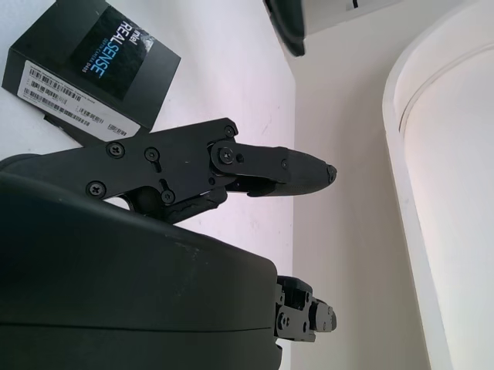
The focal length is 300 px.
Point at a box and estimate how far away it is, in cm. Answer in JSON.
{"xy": [85, 65], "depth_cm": 21.3}
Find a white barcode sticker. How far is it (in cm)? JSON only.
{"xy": [42, 89], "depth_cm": 20.8}
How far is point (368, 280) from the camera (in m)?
0.623
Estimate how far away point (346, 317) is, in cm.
61.1
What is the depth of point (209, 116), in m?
0.468
